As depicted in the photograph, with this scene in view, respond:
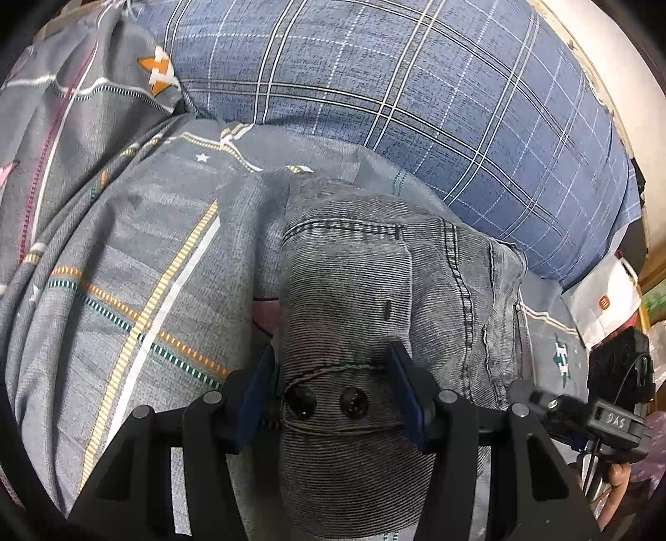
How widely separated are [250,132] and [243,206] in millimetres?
148

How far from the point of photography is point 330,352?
0.116 metres

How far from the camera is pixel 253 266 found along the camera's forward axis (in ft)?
0.558

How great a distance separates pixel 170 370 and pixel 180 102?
33.2cm

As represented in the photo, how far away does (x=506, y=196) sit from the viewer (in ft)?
1.105

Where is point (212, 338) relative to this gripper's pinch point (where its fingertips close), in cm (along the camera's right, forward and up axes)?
(-7.1, 0.8, 0.0)

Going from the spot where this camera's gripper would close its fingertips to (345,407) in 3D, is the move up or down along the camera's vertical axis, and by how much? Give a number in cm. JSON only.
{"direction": "down", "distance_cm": 2.2}

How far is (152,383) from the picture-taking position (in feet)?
0.368

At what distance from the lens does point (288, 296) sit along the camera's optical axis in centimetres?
13.6

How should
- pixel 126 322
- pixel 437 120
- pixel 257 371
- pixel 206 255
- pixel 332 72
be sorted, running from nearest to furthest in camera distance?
1. pixel 257 371
2. pixel 126 322
3. pixel 206 255
4. pixel 332 72
5. pixel 437 120

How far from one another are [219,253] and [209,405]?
0.121 meters

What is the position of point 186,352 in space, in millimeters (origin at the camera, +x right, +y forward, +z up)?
(-85, 129, -43)

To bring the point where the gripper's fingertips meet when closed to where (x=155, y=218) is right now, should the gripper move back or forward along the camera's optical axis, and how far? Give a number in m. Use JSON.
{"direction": "forward", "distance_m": 0.030}

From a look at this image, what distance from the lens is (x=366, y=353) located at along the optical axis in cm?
11.7

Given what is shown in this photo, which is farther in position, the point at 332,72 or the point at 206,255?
the point at 332,72

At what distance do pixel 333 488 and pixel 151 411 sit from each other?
8.0 cm

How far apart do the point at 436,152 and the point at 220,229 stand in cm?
29.6

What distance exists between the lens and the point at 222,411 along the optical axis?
70 mm

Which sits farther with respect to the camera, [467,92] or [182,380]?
[467,92]

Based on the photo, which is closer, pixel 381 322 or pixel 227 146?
pixel 381 322

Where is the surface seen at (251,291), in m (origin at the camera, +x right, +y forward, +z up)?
(-0.051, 0.161, -0.008)

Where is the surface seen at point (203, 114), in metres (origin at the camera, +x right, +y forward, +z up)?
(-0.176, 0.266, 0.229)

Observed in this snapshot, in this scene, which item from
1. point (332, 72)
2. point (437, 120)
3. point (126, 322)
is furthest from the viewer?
point (437, 120)

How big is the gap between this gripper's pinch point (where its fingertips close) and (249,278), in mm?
73

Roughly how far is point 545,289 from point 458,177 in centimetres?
30.2

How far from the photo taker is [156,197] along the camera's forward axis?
0.169m

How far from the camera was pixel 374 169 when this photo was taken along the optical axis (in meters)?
0.294
